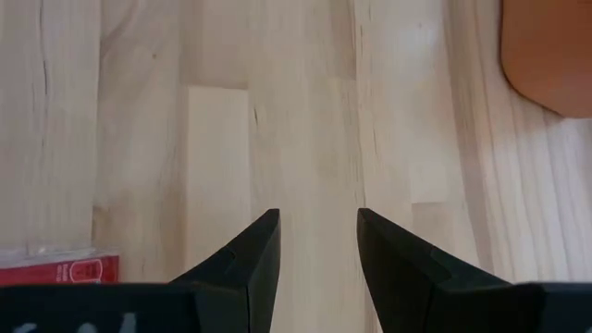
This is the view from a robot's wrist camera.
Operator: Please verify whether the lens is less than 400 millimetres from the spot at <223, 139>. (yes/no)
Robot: yes
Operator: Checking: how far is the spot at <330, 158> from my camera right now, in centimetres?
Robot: 23.2
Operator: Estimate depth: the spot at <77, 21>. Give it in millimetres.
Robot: 179
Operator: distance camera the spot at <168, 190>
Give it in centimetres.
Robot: 18.5
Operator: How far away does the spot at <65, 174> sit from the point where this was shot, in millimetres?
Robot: 166
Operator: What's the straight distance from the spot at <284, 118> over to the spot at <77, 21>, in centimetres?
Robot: 14.1
